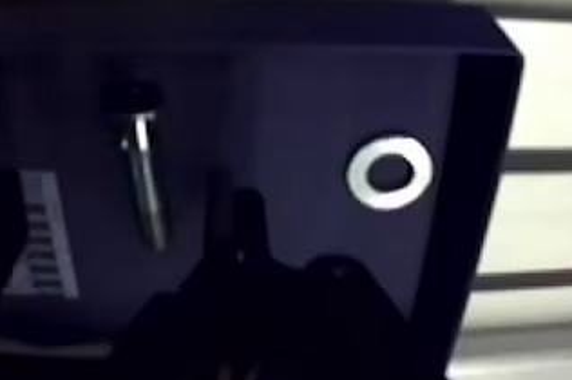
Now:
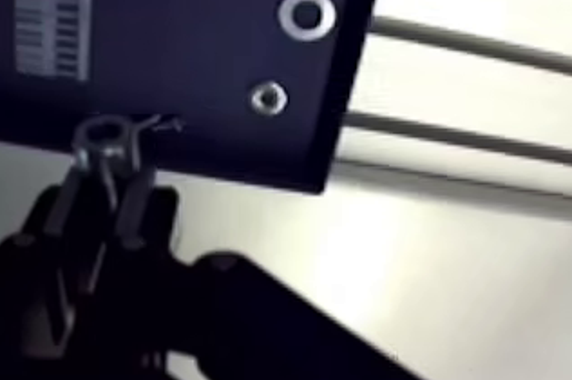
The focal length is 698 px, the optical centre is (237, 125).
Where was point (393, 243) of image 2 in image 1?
out of view
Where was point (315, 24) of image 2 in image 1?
[404, 184]
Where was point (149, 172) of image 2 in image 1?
moved
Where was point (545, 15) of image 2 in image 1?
out of view
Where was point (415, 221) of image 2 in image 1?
out of view
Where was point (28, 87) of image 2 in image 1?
out of view
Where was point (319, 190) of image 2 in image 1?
out of view
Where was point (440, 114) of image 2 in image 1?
out of view
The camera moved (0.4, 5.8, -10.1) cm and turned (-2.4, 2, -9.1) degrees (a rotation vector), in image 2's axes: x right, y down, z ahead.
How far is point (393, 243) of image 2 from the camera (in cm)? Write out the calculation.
In image 1: out of view, so can't triangulate
Depth: about 35.4 cm
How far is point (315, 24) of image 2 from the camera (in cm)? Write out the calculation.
In image 1: (404, 184)
Lens distortion: small
With the camera's turn undone = (404, 184) rotated by (2.4, -2, 9.1) degrees = (369, 178)
Parallax in y = 178 - 24 = 154 px
Pixels from centre = 178 - 125 = 53 px
Depth = (focal length * move down - pixels from centre * move ahead) / parallax = (698 * 5.8 - 53 * (-10.1)) / 154 = (4048.4 - (-535.3)) / 154 = 4583.7 / 154 = 29.8 cm
